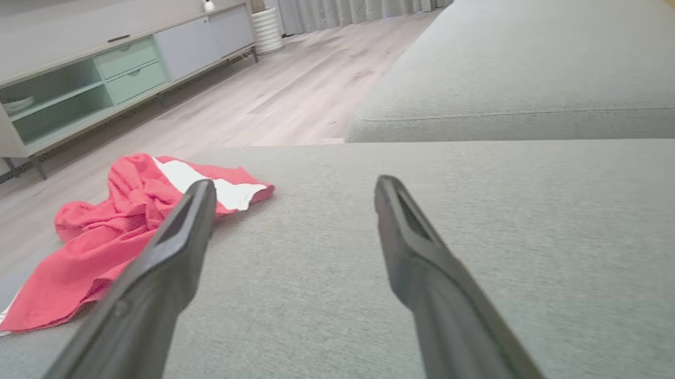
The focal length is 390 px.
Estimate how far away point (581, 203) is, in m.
0.27
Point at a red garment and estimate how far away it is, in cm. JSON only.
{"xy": [106, 229], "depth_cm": 38.5}
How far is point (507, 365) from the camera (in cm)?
5.6
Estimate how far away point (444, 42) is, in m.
0.84
